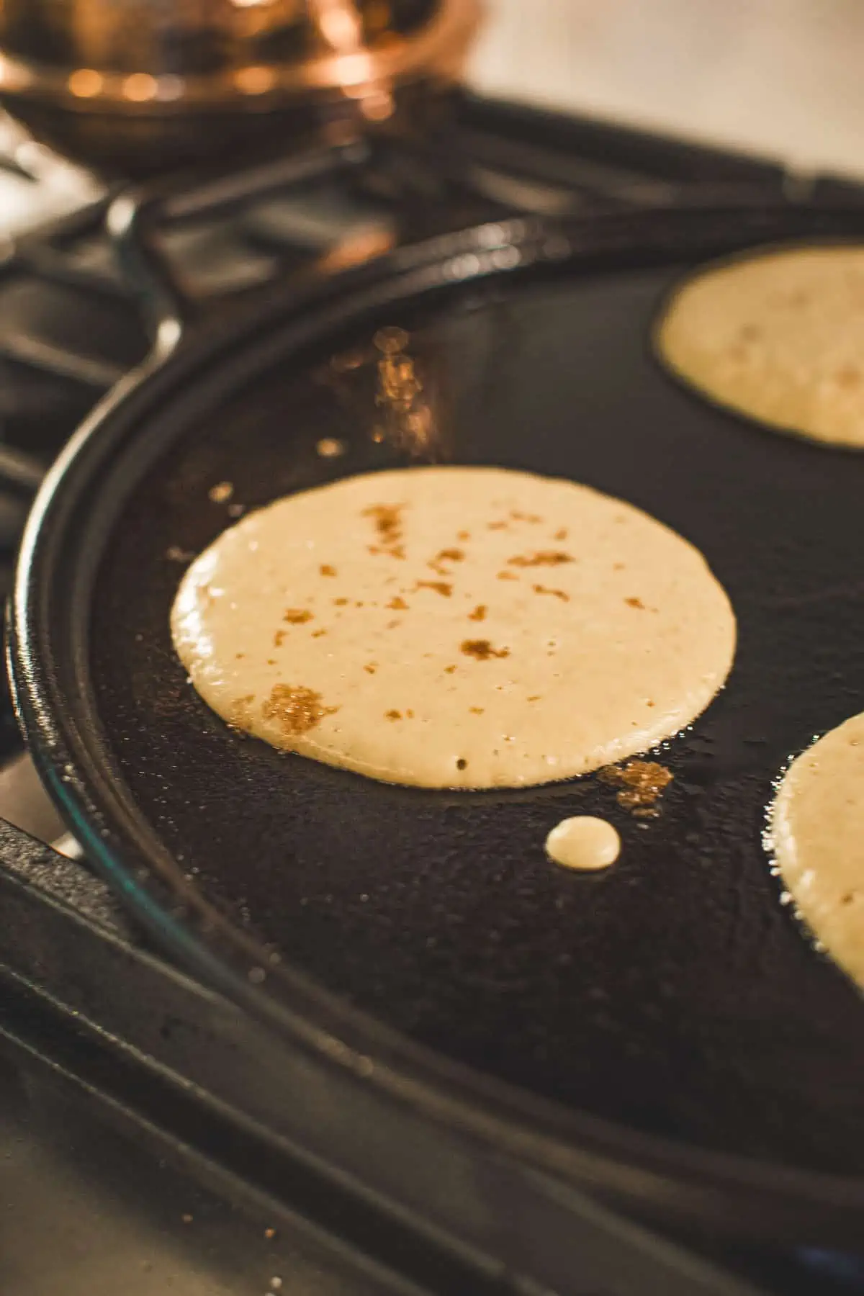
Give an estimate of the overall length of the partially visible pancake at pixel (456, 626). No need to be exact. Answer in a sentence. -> It's about 4 in long.
